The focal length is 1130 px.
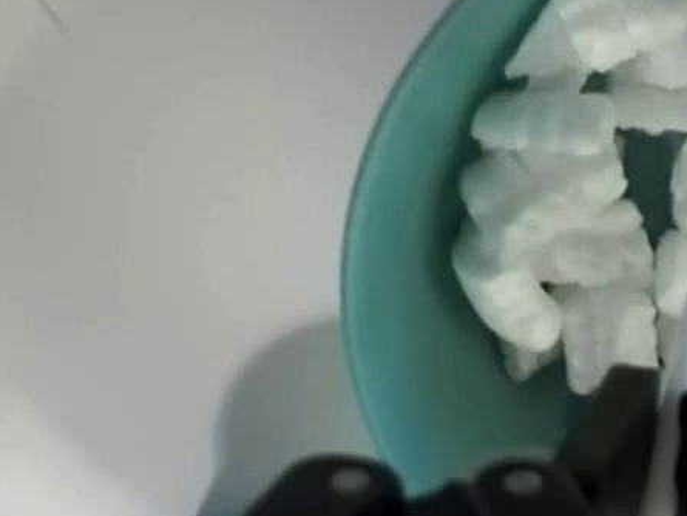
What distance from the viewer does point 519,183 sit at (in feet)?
0.691

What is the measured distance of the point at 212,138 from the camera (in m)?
0.266

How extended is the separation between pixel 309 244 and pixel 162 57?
0.177 ft

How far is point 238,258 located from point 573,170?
10.0cm

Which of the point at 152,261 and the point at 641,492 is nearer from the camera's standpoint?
the point at 641,492

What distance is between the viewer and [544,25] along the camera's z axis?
7.60 inches

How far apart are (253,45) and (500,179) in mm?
72

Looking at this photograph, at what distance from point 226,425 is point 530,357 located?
0.100 metres

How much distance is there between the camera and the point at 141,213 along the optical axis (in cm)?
28.0

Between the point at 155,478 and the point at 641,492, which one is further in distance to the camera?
the point at 155,478

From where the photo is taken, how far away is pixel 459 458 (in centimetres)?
22.7

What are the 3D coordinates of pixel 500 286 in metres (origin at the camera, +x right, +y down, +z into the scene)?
(0.031, 0.006, 0.220)

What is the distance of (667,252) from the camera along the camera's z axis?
0.222 metres

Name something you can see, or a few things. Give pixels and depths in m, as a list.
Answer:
- green bowl (416, 258): 0.217 m

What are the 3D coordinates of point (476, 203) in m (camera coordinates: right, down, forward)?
(0.026, -0.011, 0.217)

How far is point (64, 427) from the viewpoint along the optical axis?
31.6 centimetres

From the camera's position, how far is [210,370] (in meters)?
0.296

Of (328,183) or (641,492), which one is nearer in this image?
(641,492)
